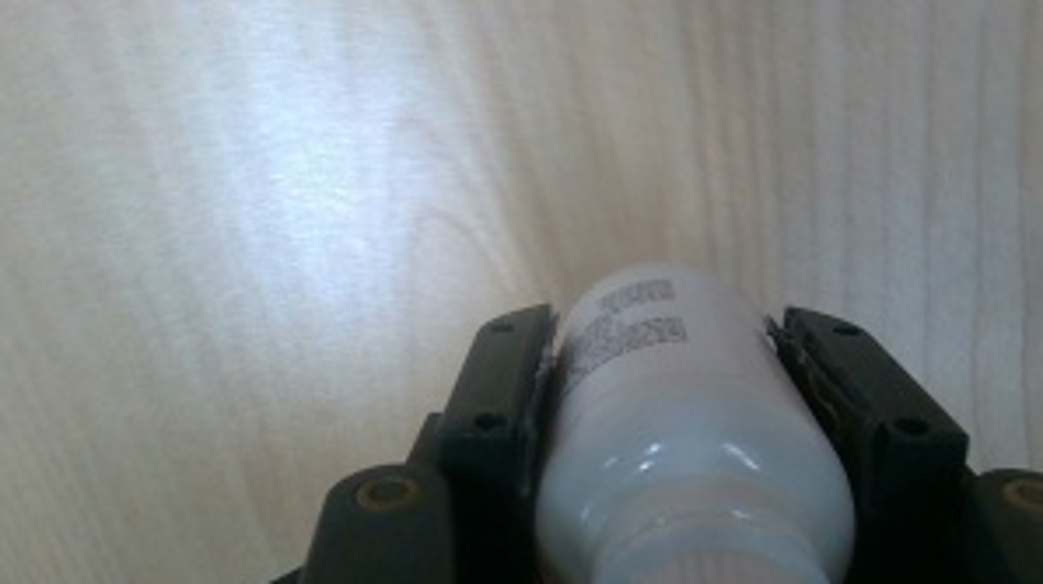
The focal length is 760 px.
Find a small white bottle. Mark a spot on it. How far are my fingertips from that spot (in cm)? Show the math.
Where the fingertips would meet: at (650, 383), depth ≈ 11.2 cm
Small white bottle: at (698, 508), depth ≈ 6.5 cm
Ahead = object depth − fingertip depth = 6.5 − 11.2 = -4.7 cm
Right of the fingertips ≈ 0.0 cm
Down from the fingertips ≈ 0.8 cm
Total distance = √(ahead² + right² + down²) = √((-4.7)² + 0.0² + 0.8²) = 4.8 cm
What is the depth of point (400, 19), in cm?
11.6
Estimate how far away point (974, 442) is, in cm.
14.8
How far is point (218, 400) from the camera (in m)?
0.135
